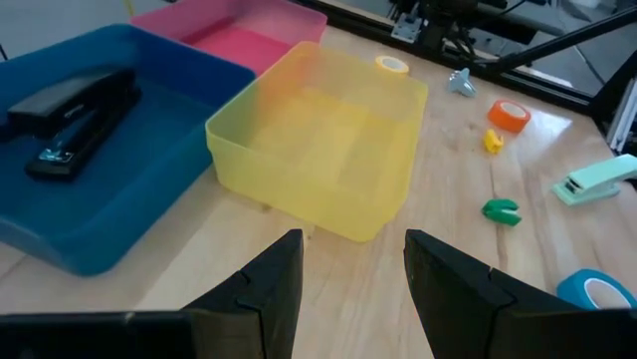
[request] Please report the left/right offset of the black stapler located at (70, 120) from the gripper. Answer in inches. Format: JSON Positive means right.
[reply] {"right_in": -9.0}
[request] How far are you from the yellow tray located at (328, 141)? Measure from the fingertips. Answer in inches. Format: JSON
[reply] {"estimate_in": 12.1}
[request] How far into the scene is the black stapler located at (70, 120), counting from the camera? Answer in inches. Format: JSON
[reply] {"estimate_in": 10.9}
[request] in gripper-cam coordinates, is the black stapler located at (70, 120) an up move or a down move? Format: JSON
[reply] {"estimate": "up"}
